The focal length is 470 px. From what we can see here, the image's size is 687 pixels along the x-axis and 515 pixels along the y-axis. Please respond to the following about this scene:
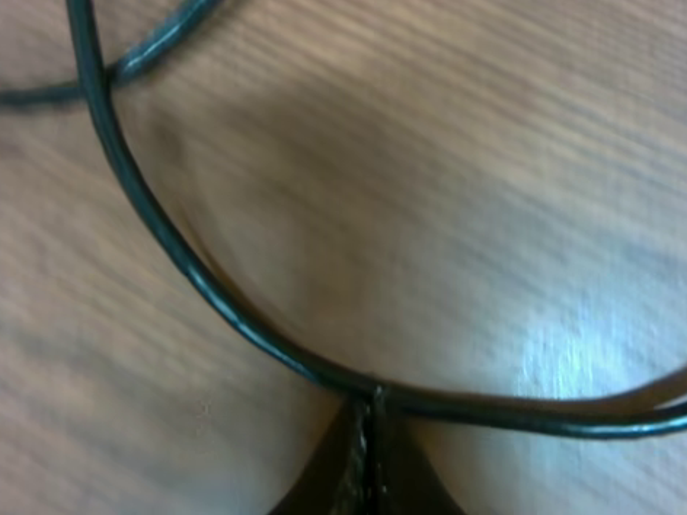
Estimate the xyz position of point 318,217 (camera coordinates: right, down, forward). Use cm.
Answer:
(-0.5, -0.9, 10.4)

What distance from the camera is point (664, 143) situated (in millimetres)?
96

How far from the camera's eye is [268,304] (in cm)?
10.4

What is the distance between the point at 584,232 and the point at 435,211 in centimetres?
3.2

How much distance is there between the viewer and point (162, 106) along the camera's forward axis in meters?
0.111

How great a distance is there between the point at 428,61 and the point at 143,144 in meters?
0.067

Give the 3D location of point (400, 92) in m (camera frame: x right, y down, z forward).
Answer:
(0.013, -0.037, 0.104)

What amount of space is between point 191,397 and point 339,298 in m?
0.039

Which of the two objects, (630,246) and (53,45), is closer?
(630,246)

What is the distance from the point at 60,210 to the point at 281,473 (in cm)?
7.7

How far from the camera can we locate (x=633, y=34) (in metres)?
0.099

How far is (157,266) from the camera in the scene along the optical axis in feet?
0.355

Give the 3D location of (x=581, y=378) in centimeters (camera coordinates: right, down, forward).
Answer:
(4.9, 2.5, 9.4)

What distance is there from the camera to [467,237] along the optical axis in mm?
100

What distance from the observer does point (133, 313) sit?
10.8 centimetres

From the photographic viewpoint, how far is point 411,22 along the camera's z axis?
0.105 m

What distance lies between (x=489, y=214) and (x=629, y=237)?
3.0 cm

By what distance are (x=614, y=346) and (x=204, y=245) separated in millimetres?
90

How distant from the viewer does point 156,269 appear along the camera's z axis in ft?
0.355
